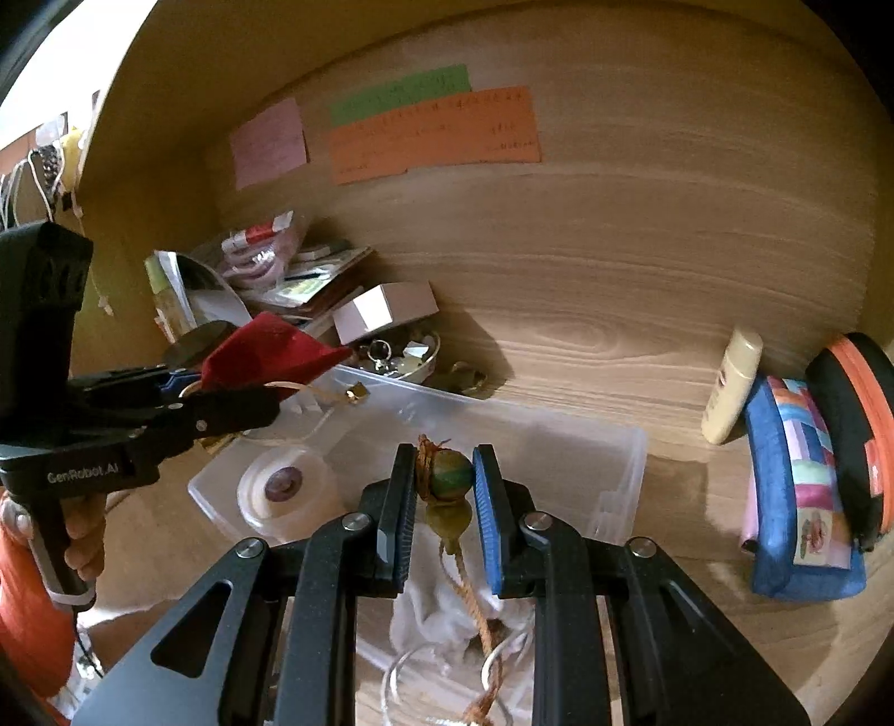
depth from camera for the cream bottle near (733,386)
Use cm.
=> 19.2 cm
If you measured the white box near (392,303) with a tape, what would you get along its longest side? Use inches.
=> 3.8 in
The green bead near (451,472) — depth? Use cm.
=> 11.1 cm
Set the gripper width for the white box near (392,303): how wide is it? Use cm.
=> 3.6 cm
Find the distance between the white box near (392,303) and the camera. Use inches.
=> 11.1 in
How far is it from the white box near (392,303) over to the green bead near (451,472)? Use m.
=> 0.199 m
